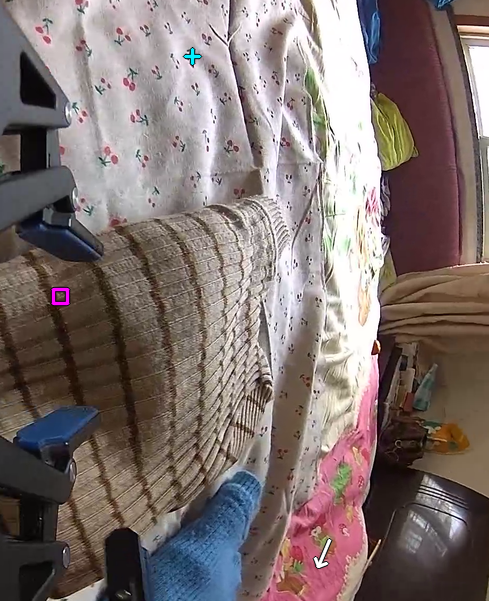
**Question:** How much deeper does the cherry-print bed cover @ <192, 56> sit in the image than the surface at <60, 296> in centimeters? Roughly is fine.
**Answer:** 12

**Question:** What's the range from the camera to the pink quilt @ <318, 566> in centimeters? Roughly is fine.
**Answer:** 64

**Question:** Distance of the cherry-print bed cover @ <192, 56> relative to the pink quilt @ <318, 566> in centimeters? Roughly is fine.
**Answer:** 84

